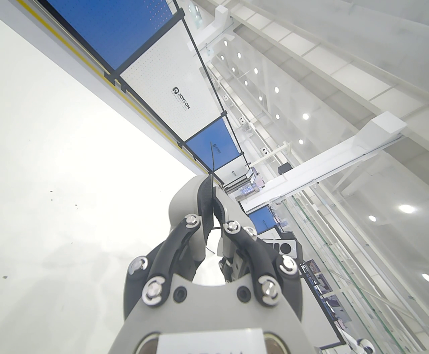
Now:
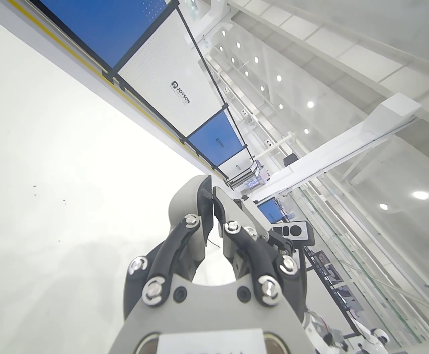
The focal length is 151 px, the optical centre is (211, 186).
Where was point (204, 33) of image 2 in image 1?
[207, 42]
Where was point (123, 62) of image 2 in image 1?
[126, 65]
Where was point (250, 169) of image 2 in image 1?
[245, 176]
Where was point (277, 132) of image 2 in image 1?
[273, 141]
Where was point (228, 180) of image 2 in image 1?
[223, 186]
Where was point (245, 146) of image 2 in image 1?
[242, 153]
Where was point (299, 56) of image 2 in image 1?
[297, 70]
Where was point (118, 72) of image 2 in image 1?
[121, 74]
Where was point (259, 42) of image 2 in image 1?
[259, 54]
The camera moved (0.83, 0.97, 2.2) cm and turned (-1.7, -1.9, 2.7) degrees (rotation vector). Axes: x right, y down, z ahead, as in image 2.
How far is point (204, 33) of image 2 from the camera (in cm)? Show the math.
Same point in image 1: (207, 42)
Lens distortion: small
Without the rotation = (207, 42) rotated by (1.7, 1.9, -2.7) degrees = (205, 34)
Disparity in x = 205 - 204 = 1 px, too small to triangulate
Depth: about 472.2 cm
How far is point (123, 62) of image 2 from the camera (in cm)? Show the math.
Same point in image 1: (126, 65)
Lens distortion: small
Without the rotation = (126, 65) rotated by (1.7, 1.9, -2.7) degrees = (125, 64)
Disparity in x = 125 - 123 = 2 px, too small to triangulate
Depth: about 158.3 cm
